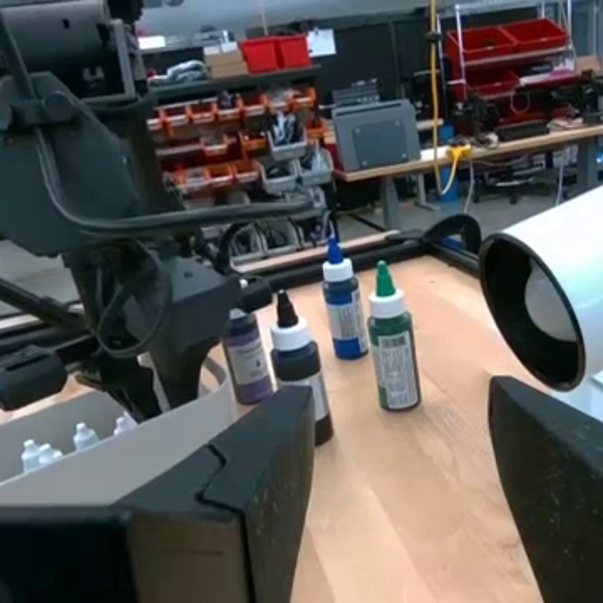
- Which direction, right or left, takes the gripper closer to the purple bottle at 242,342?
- left
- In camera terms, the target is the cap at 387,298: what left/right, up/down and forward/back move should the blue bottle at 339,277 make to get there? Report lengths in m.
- right 0.039 meters, down 0.021 meters and back 0.097 meters
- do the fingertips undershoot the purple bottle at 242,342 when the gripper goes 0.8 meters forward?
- no
